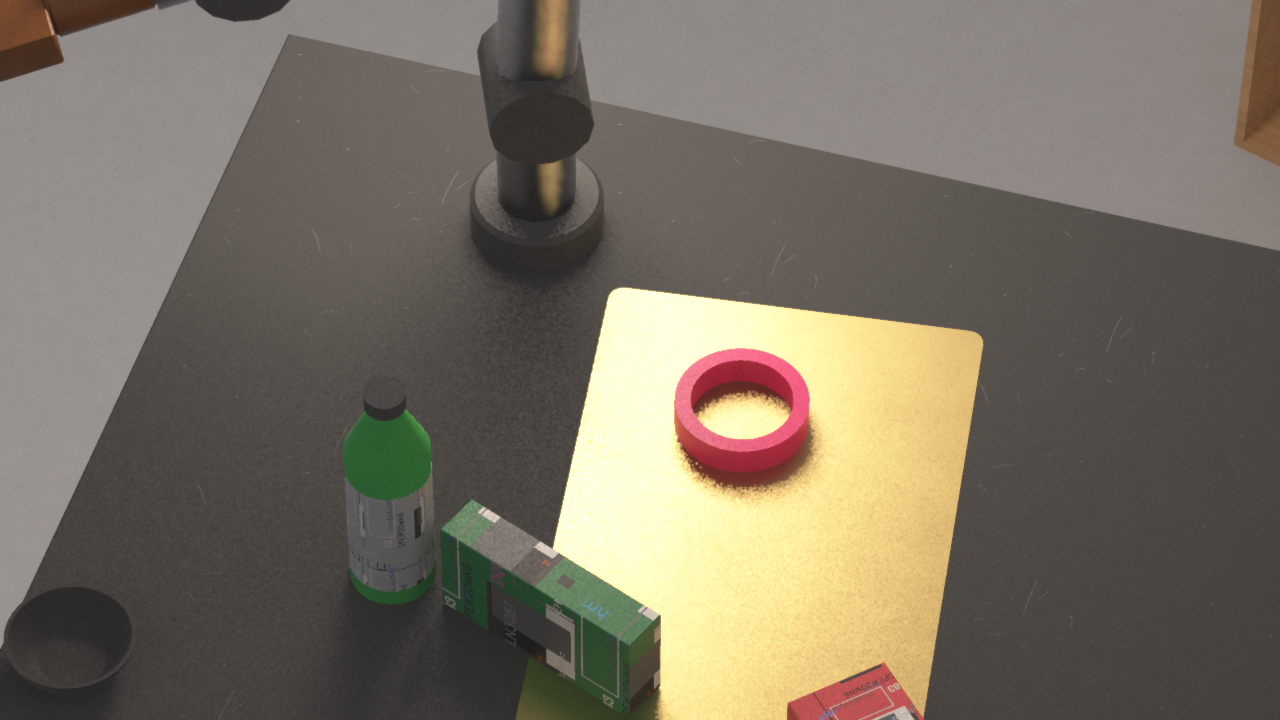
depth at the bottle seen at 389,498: 12.6 feet
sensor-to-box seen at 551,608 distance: 12.6 feet
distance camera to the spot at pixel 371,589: 12.9 feet
